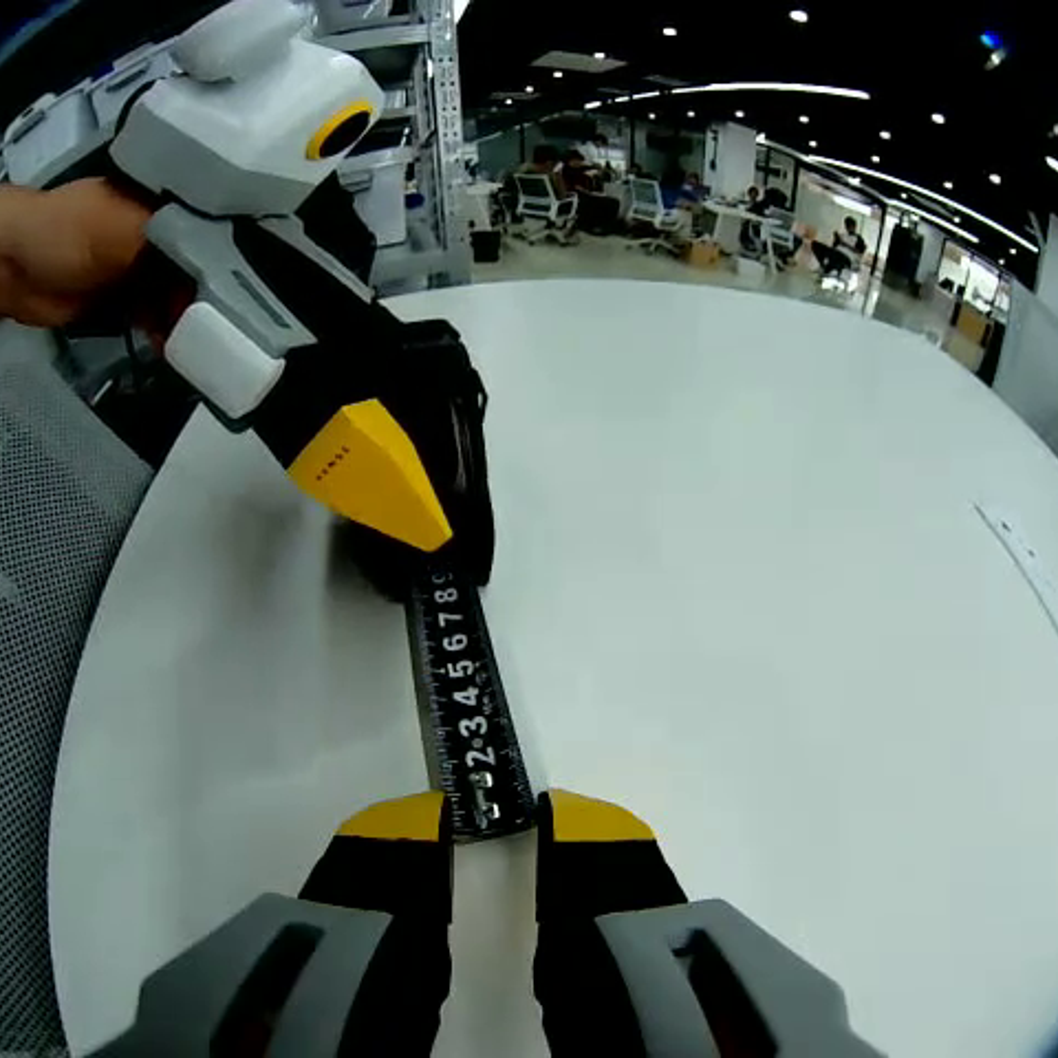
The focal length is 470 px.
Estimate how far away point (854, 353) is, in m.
0.38
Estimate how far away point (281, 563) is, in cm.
19.6
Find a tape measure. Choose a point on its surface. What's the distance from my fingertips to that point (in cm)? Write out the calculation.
Where the fingertips would meet: pixel (510, 775), depth ≈ 12.5 cm
Tape measure: pixel (470, 732), depth ≈ 12.2 cm
Forward = object depth - fingertip depth = 12.2 - 12.5 = -0.3 cm
Right of the fingertips ≈ -1.1 cm
Down from the fingertips ≈ -1.5 cm
Distance = √(forward² + right² + down²) = √((-0.3)² + (-1.1)² + (-1.5)²) = 1.9 cm
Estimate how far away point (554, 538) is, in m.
0.20
